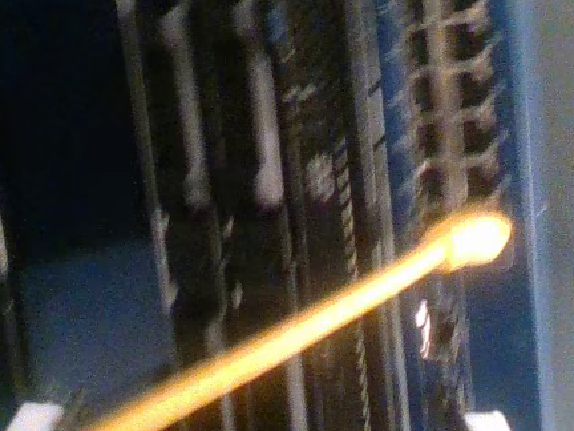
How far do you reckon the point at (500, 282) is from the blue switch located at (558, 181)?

I get 1.7 inches.

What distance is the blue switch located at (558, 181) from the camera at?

Looks like 10.4 inches.

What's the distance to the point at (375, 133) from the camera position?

Approximately 9.8 inches.

